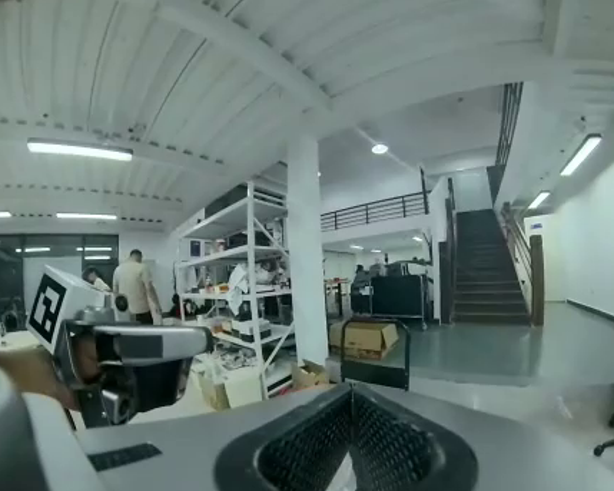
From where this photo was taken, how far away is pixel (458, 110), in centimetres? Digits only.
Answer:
474.7
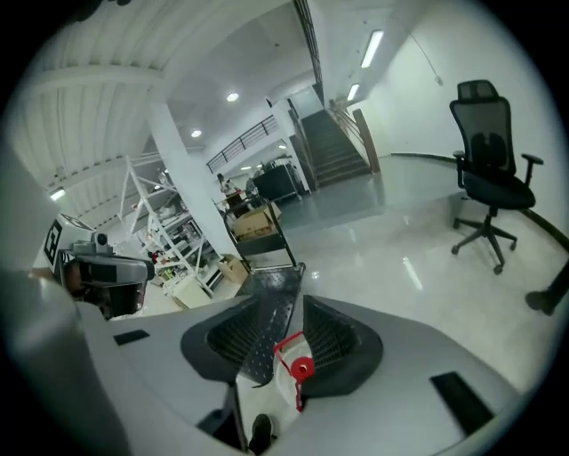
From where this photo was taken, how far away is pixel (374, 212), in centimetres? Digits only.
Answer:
109.4
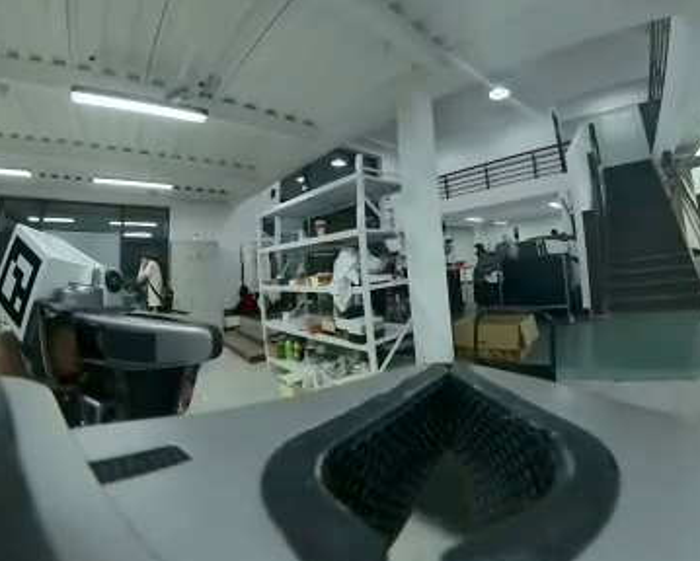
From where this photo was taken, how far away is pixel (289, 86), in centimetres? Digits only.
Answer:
254.2
